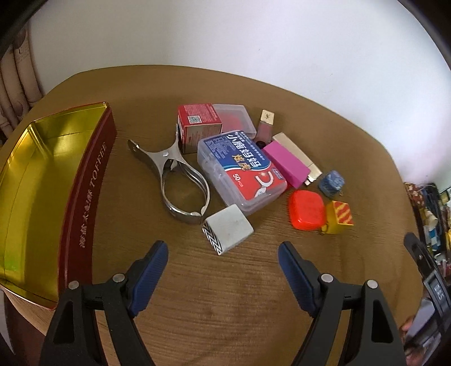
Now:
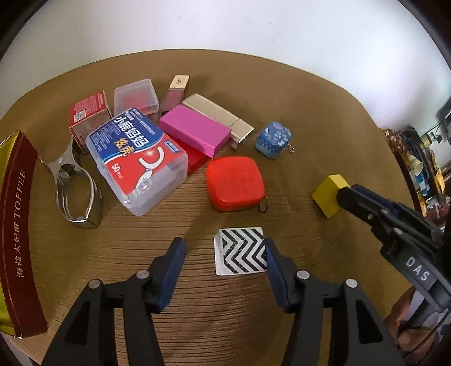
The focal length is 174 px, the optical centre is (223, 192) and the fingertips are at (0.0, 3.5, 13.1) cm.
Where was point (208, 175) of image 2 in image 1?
[291, 200]
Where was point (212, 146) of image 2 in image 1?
[300, 180]
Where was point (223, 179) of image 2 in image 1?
[303, 206]
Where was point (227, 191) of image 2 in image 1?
[305, 215]
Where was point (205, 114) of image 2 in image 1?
[294, 154]
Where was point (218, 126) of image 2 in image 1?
[303, 166]
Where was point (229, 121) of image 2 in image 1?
[307, 163]
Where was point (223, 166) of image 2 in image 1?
[303, 196]
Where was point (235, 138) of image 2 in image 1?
[309, 177]
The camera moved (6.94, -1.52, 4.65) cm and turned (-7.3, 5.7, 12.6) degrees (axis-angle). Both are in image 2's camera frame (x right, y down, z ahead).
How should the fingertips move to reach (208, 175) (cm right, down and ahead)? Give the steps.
In image 1: (291, 200)
Lens distortion: too large to triangulate
Estimated depth ≈ 14.2 cm
Right of the camera = (x - centre x) * depth / focal length = (208 - 223) * 14.2 / 174 = -1.2 cm
Down from the camera = (y - centre y) * depth / focal length = (175 - 192) * 14.2 / 174 = -1.4 cm
From the fingertips = (right, down, depth) - fingertips = (-1.2, -1.4, 14.2) - (0.0, 3.5, 13.1) = (-1.2, -4.9, 1.1) cm
If I closed now, would that point be between the fingertips? no
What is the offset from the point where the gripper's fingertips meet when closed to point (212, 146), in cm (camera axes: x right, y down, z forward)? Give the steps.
In image 1: (300, 180)
Lens distortion: too large to triangulate
Estimated depth ≈ 13.9 cm
Right of the camera ≈ -1.0 cm
Down from the camera ≈ -3.8 cm
From the fingertips = (right, down, depth) - fingertips = (-1.0, -3.8, 13.9) - (0.0, 3.5, 13.1) = (-1.0, -7.3, 0.8) cm
If I closed now, would that point be between the fingertips? no
